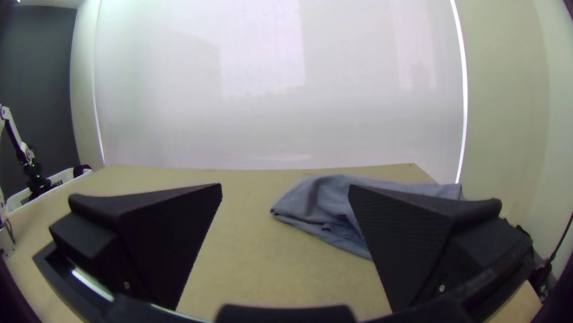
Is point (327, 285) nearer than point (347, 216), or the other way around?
point (327, 285)

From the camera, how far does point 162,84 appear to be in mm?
723

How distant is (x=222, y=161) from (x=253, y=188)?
0.315 metres

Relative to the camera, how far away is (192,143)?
749 millimetres

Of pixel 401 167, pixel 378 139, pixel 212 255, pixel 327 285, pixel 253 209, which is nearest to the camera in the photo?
pixel 327 285

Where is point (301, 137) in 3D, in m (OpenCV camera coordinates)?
(0.047, 0.000, 0.676)

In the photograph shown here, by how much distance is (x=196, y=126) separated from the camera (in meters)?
0.732

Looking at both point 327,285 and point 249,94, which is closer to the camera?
point 327,285

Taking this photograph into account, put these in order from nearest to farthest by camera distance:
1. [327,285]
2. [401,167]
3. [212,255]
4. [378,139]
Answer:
[327,285] < [212,255] < [401,167] < [378,139]

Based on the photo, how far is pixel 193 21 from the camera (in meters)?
0.652

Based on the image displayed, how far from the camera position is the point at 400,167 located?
19.59 inches

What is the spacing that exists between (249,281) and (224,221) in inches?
6.03

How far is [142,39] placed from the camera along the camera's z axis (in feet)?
2.302

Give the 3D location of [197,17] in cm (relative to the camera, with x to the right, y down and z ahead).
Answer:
(-34.8, -46.9, 64.6)

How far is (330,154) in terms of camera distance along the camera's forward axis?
2.203 ft

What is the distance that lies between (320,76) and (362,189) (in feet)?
1.921

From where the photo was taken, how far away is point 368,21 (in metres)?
0.562

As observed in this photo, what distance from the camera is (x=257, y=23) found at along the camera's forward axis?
2.045ft

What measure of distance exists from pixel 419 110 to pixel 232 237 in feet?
2.184

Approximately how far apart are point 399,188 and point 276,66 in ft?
1.704

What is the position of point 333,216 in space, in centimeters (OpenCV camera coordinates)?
(7.0, 11.8, 28.7)

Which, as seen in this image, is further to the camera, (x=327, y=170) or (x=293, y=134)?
(x=293, y=134)

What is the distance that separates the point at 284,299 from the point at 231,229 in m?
0.168
